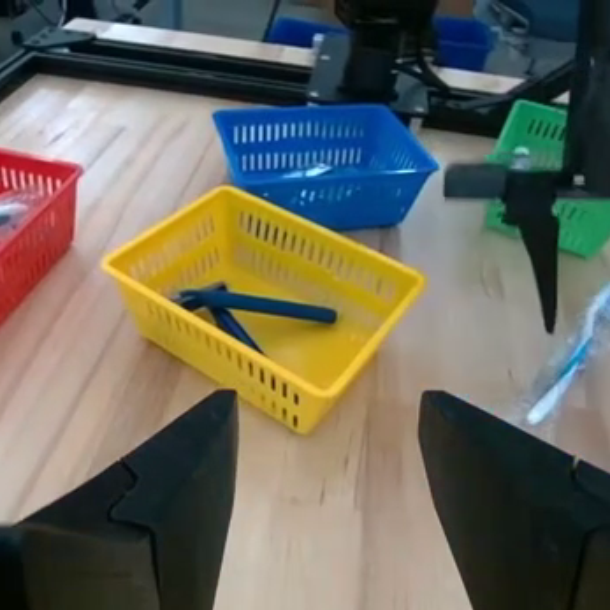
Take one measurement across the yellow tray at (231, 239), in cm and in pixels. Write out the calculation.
True size ≈ 11.4 cm
Edge pixels: (201, 372), (298, 219)
Size in pixels = √((298 − 201)² + (372 − 219)²) = 181 px
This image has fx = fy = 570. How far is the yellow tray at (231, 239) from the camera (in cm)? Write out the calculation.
Depth = focal length × true size ÷ size in pixels = 570 × 11.4 ÷ 181 = 35.9 cm
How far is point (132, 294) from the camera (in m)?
0.311
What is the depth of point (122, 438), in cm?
30.0
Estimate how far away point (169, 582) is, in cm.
6.5
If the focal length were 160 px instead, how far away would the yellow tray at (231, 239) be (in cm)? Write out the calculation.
Depth = focal length × true size ÷ size in pixels = 160 × 11.4 ÷ 181 = 10.1 cm
